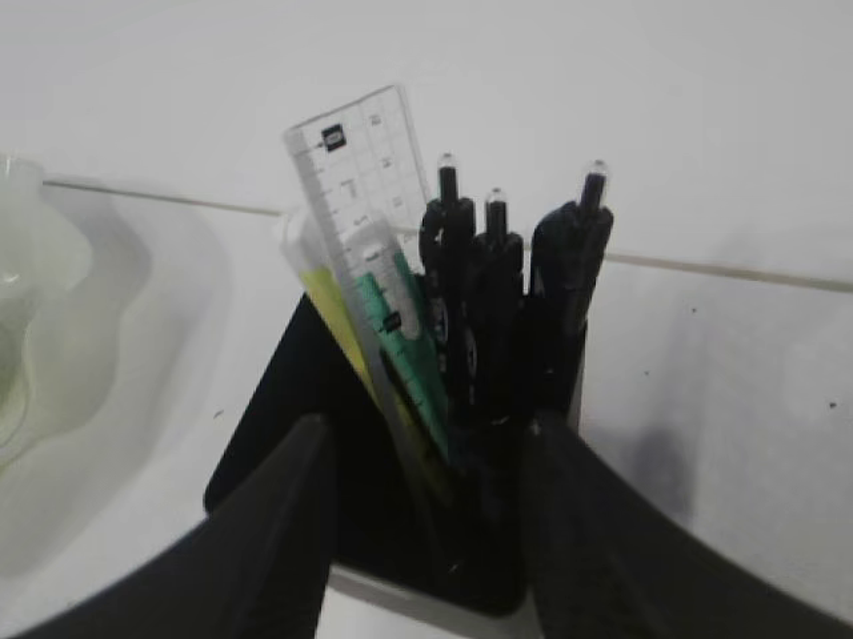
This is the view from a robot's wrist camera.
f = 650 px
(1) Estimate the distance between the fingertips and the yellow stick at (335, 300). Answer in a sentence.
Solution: The distance separating the yellow stick at (335, 300) from the fingertips is 5 centimeters.
